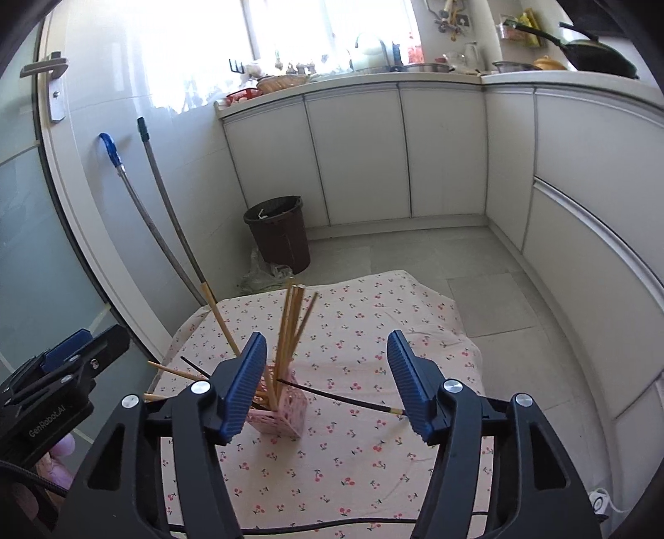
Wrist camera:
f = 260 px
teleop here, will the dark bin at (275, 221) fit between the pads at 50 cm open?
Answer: Yes
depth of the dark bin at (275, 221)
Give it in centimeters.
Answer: 96.3 cm
